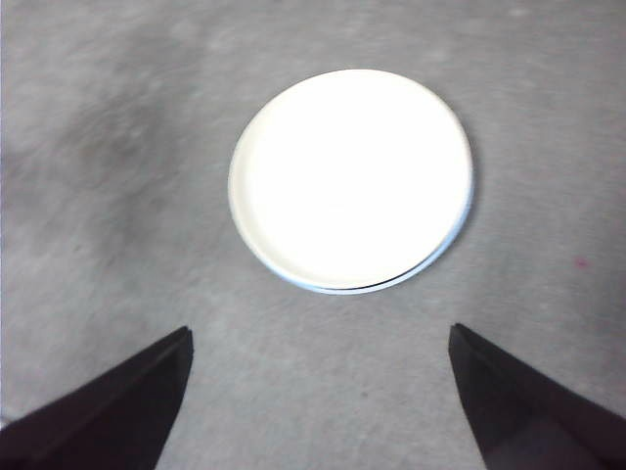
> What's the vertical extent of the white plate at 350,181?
25 millimeters
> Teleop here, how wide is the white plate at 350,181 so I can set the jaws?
217 millimeters
